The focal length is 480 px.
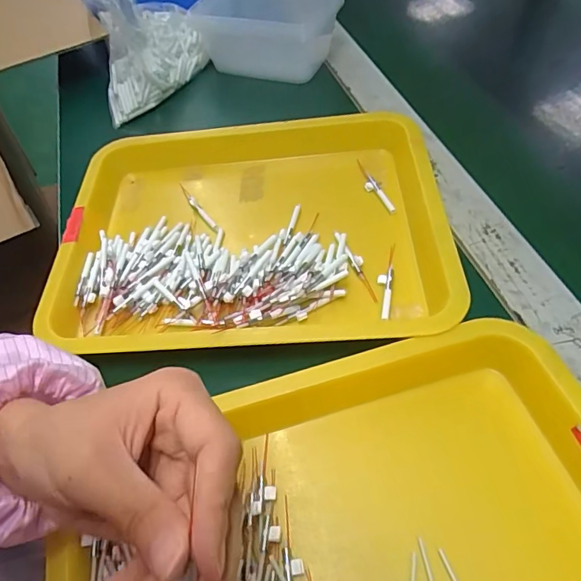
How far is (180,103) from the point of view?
0.619m

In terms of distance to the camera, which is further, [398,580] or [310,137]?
[310,137]

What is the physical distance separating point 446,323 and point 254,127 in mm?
291

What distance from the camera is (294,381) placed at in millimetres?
324

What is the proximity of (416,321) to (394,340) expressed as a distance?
2.2 centimetres

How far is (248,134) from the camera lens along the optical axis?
0.499 metres

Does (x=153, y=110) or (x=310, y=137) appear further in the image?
(x=153, y=110)

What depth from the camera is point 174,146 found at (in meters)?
0.502

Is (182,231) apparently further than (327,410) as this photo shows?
Yes

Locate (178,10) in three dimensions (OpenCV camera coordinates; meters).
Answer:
(-0.155, -0.384, 0.647)

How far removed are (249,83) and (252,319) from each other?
38.9 centimetres

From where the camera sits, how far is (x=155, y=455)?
19.3 cm

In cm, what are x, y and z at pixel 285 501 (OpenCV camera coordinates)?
(-0.4, 13.4, 30.6)

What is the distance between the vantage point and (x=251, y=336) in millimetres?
348

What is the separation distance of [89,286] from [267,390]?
19.6 centimetres

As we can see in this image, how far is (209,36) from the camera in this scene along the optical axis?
0.596m

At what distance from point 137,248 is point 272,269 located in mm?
127

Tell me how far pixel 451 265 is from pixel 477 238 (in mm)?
81

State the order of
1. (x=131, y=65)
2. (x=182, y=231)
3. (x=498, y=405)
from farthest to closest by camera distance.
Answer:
(x=131, y=65), (x=182, y=231), (x=498, y=405)

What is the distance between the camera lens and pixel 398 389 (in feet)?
1.112

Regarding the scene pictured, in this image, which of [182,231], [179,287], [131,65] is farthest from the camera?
[131,65]

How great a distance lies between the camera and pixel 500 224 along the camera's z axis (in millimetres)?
438

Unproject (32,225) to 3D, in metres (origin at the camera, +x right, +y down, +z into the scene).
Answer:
(-0.328, -0.083, 0.585)
